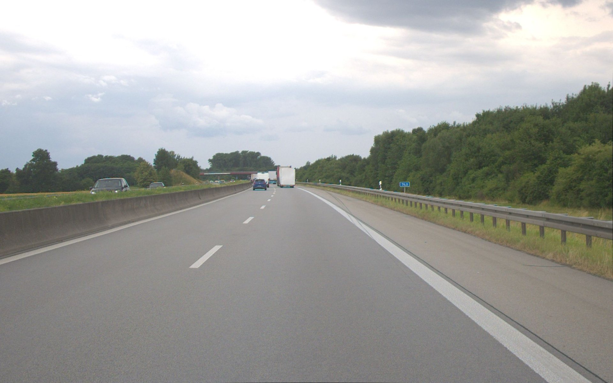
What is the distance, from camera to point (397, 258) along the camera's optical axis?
67.5 ft

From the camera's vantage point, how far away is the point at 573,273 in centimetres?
1743

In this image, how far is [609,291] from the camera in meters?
14.6

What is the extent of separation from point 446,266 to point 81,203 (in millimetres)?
15440

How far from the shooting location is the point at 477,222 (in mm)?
33018

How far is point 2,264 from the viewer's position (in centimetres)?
1939

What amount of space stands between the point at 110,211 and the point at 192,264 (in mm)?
13925

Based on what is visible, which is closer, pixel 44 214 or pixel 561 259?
pixel 561 259

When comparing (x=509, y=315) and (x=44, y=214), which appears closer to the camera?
(x=509, y=315)

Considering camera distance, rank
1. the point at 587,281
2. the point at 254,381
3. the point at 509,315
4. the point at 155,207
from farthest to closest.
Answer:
1. the point at 155,207
2. the point at 587,281
3. the point at 509,315
4. the point at 254,381

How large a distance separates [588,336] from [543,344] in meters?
0.65

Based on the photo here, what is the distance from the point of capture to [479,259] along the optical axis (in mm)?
20403

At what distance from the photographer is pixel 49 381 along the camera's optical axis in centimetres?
835

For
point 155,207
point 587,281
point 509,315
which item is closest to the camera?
point 509,315

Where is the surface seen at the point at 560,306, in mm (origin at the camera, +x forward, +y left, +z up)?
(12924, -3025, -1399)

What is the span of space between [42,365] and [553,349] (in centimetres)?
445

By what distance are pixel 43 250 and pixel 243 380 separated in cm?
1554

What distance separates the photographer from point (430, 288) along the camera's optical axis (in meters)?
15.2

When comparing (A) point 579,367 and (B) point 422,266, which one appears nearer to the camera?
(A) point 579,367

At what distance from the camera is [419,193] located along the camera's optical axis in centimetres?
5254

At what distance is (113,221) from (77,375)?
24.1 m

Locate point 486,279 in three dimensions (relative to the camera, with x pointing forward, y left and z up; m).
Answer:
(16.27, -2.70, -1.36)

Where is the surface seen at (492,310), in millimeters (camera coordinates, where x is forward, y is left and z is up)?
(12549, -2156, -1403)
